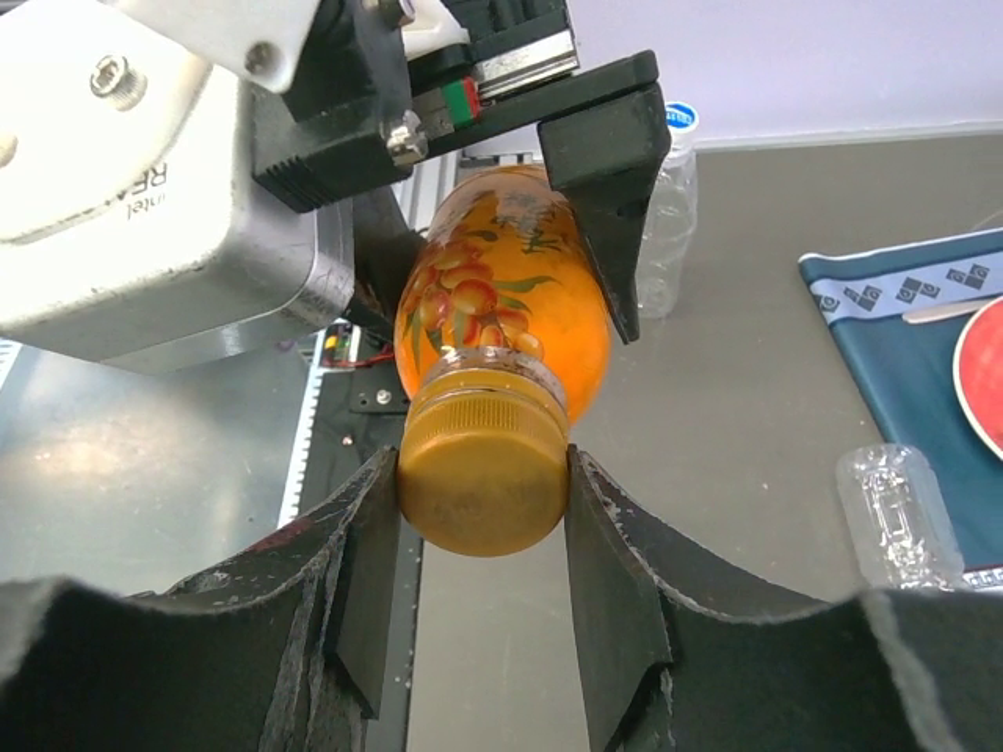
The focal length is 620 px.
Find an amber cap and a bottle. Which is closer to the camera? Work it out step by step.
Amber cap: pixel (481, 469), depth: about 13.1 cm
Bottle: pixel (503, 321), depth: about 15.2 cm
Depths: 13.1 < 15.2
Closer to the camera: amber cap
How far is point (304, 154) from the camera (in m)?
0.062
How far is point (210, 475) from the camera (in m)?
0.565
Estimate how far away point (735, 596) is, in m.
0.068
